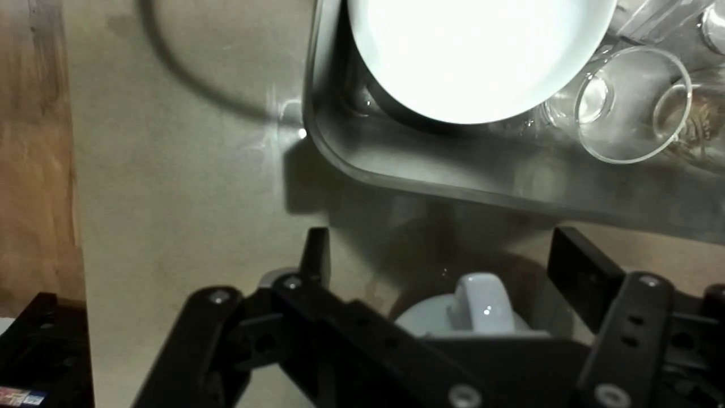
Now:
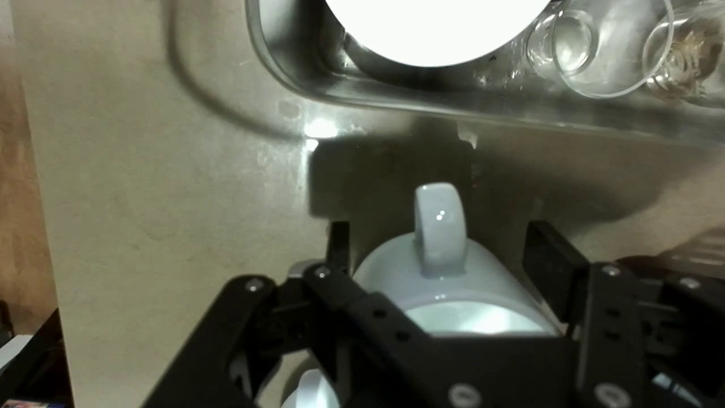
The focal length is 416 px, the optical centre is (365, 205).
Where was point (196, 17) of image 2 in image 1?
[253, 102]
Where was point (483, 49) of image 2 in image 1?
[509, 110]
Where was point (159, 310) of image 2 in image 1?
hidden
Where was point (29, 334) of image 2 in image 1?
[10, 318]
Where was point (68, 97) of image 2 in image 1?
[117, 166]
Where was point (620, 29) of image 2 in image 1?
[635, 87]
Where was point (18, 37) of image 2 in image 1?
[72, 108]
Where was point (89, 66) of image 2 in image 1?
[141, 139]
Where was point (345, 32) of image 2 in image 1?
[369, 71]
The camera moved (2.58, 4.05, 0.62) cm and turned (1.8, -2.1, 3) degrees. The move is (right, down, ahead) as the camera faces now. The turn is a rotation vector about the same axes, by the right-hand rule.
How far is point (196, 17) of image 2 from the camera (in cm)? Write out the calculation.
In image 1: (253, 102)
Lens distortion: small
Corrected for the turn = (253, 102) rotated by (-1.8, 2.1, -3) degrees = (265, 122)
Disparity in y = 122 - 17 = 105 px
Pixels from centre = 122 - 205 = -83 px
Depth = (focal length * move down - pixels from centre * move ahead) / disparity = (416 * 4.05 - (-83) * 0.62) / 105 = (1684.8 - (-51.46)) / 105 = 1736.26 / 105 = 16.5 cm
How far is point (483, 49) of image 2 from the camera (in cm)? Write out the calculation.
In image 1: (509, 110)
Lens distortion: small
Corrected for the turn = (509, 110) rotated by (-1.8, 2.1, -3) degrees = (520, 115)
Disparity in y = 115 - 49 = 66 px
Pixels from centre = 115 - 205 = -90 px
Depth = (focal length * move down - pixels from centre * move ahead) / disparity = (416 * 4.05 - (-90) * 0.62) / 66 = (1684.8 - (-55.8)) / 66 = 1740.6 / 66 = 26.4 cm
